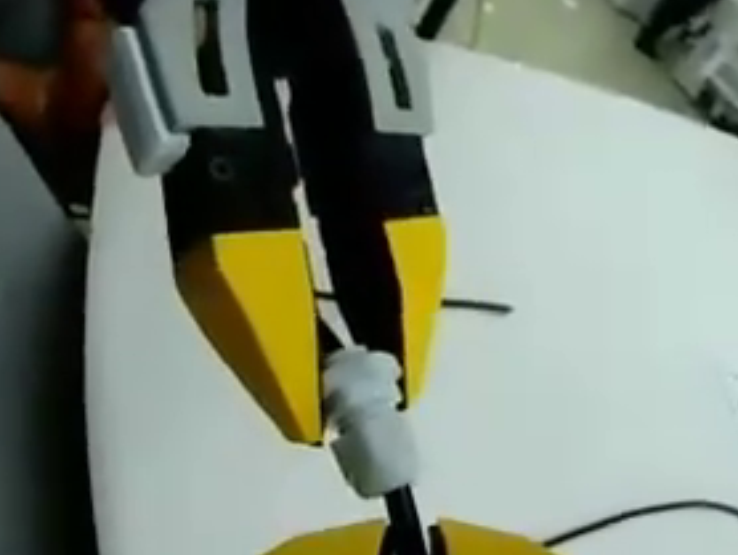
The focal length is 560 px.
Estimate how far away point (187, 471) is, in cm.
28.2
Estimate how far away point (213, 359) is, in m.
0.328
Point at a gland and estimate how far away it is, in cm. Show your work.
Position in the image: (372, 436)
Edge pixels: (327, 431), (402, 413)
Span in pixels = √((402 - 327)² + (431 - 413)²) = 77 px
True span ≈ 1.7 cm
Depth = focal length × true span / span in pixels = 560 × 1.7 / 77 = 12.4 cm
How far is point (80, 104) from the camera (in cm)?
39.6
